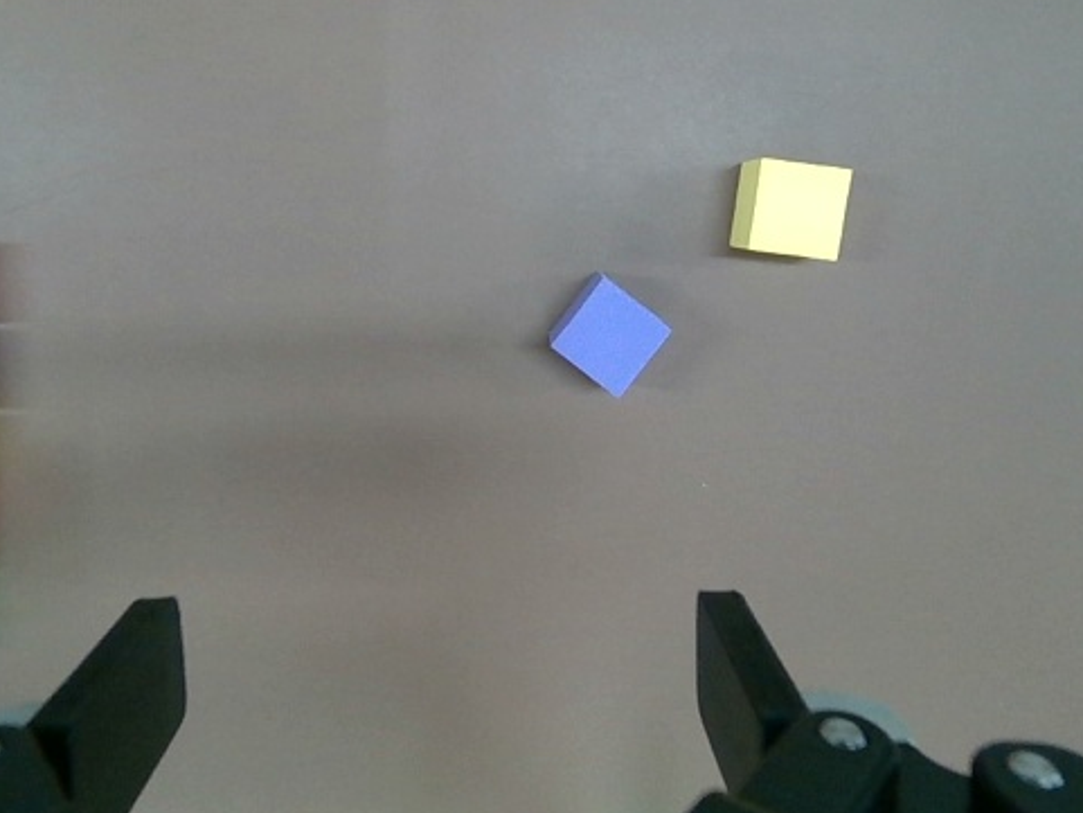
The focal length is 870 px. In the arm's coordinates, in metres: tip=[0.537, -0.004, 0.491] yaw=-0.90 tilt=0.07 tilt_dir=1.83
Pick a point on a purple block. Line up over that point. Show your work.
Purple block: pixel (606, 334)
Going straight down, the gripper lands at: (523, 313)
Error right in the picture ≈ 0.058 m
Error up in the picture ≈ -0.007 m
Picture right, in the arm's axes = (cos(yaw), sin(yaw)) = (cos(-0.90), sin(-0.90)) = (0.622, -0.783)
Picture up, in the arm's axes = (-sin(yaw), cos(yaw)) = (0.783, 0.622)
Move = error right * picture right + error up * picture up = 0.058 * (0.622, -0.783) + (-0.007) * (0.783, 0.622) = (0.031, -0.050) m
New position = tip + move = (0.537, -0.004) + (0.031, -0.050) = (0.568, -0.054) m
Distance to move = sqrt(0.031^2 + (-0.050)^2) = 0.059 m
Lined up before moving (within 0.02 m)? 0.059 >= 0.02, so no
